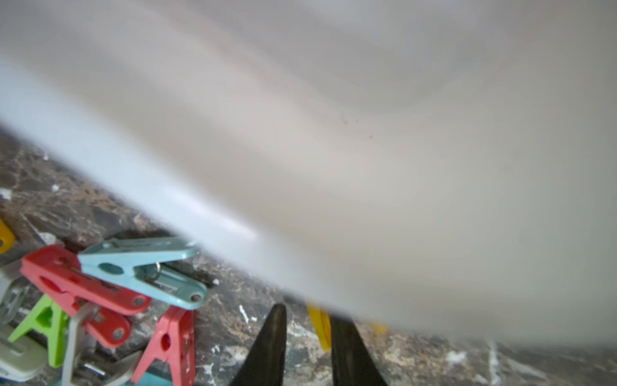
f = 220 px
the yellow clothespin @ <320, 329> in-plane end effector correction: 5mm right / 1mm down
